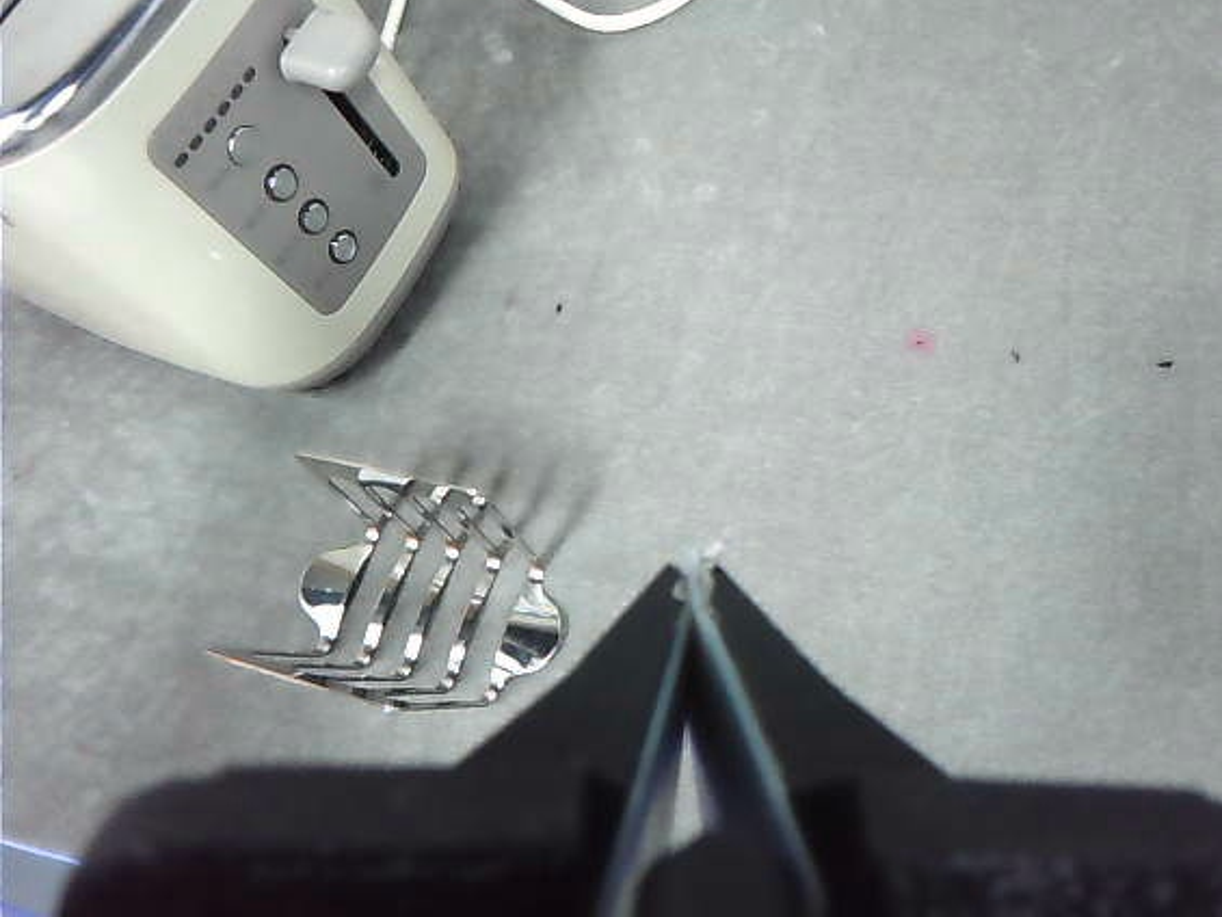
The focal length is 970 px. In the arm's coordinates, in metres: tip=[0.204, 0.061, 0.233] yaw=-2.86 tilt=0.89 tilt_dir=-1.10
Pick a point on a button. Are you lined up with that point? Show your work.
Button: at (282, 184)
Going straight down, the gripper lands at: (849, 787)
Offset right in the image ~ -0.183 m
Offset up in the image ~ 0.195 m
Image right, in the arm's axes = (cos(yaw), sin(yaw)) = (cos(-2.86), sin(-2.86)) = (-0.961, -0.278)
Image up, in the arm's axes = (-sin(yaw), cos(yaw)) = (0.278, -0.961)
Move = offset right * image right + offset up * image up = -0.183 * (-0.961, -0.278) + 0.195 * (0.278, -0.961) = (0.230, -0.137) m
New position = tip + move = (0.204, 0.061) + (0.230, -0.137) = (0.434, -0.076) m
Length of the move = sqrt(0.230**2 + (-0.137)**2) = 0.268 m
Lined up (within 0.02 m)? 0.268 >= 0.02, so no
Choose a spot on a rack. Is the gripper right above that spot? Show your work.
Rack: at (414, 595)
Going straight down, the gripper lands at: (849, 787)
Offset right in the image ~ -0.167 m
Offset up in the image ~ 0.073 m
Image right, in the arm's axes = (cos(yaw), sin(yaw)) = (cos(-2.86), sin(-2.86)) = (-0.961, -0.278)
Image up, in the arm's axes = (-sin(yaw), cos(yaw)) = (0.278, -0.961)
Move = offset right * image right + offset up * image up = -0.167 * (-0.961, -0.278) + 0.073 * (0.278, -0.961) = (0.181, -0.024) m
New position = tip + move = (0.204, 0.061) + (0.181, -0.024) = (0.385, 0.037) m
Length of the move = sqrt(0.181**2 + (-0.024)**2) = 0.183 m
Lined up (within 0.02 m)? 0.183 >= 0.02, so no
